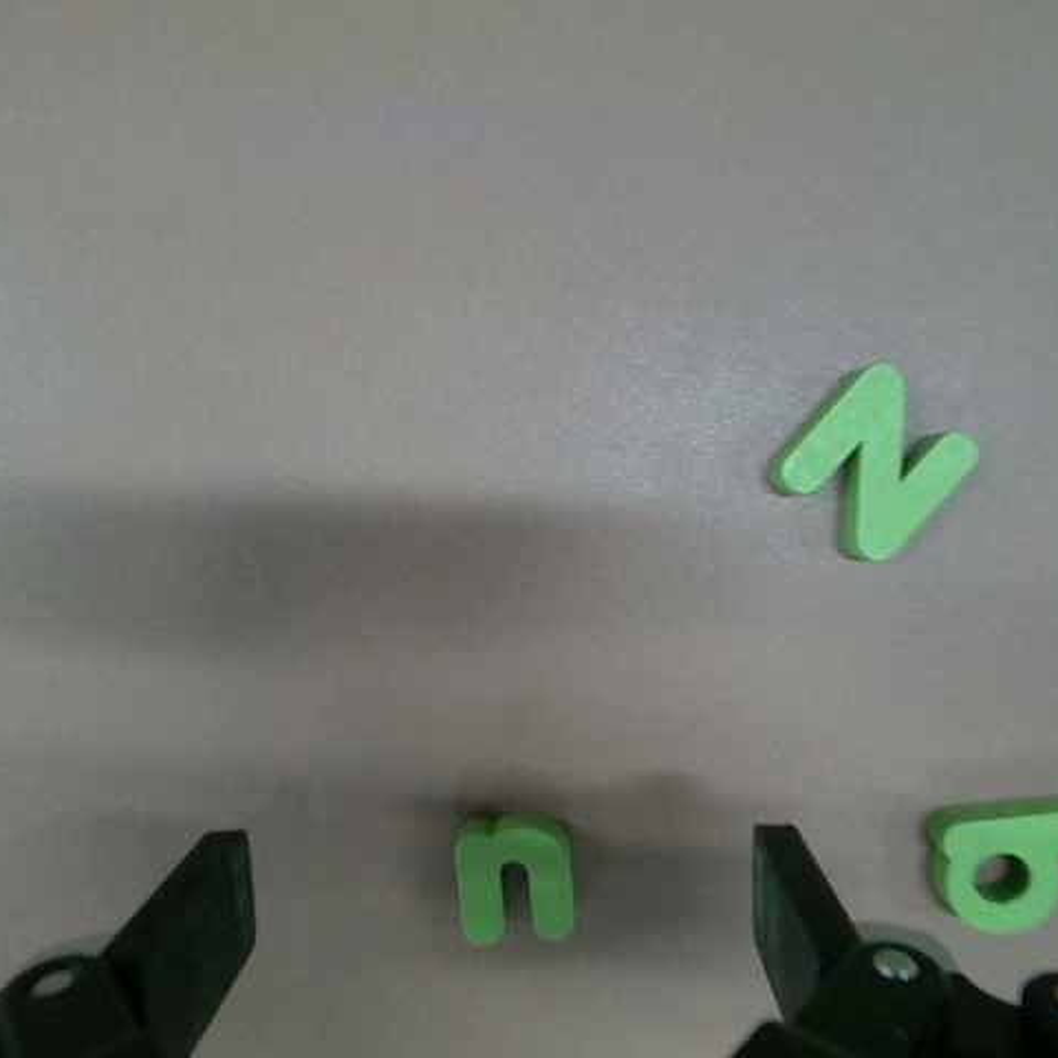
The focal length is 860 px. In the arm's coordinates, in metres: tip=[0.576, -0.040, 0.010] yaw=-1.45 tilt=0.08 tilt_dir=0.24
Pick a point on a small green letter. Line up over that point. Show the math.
Small green letter: pixel (534, 843)
Going straight down, the gripper lands at: (506, 825)
Error right in the image ≈ 0.006 m
Error up in the image ≈ -0.004 m
Image right, in the arm's axes = (cos(yaw), sin(yaw)) = (cos(-1.45), sin(-1.45)) = (0.121, -0.993)
Image up, in the arm's axes = (-sin(yaw), cos(yaw)) = (0.993, 0.121)
Move = error right × image right + error up × image up = 0.006 × (0.121, -0.993) + (-0.004) × (0.993, 0.121) = (-0.003, -0.006) m
Target = tip + move = (0.576, -0.040) + (-0.003, -0.006) = (0.573, -0.046) m
Distance to move = √((-0.003)² + (-0.006)²) = 0.007 m
Lined up already (within 0.02 m)? 0.007 < 0.02, so yes
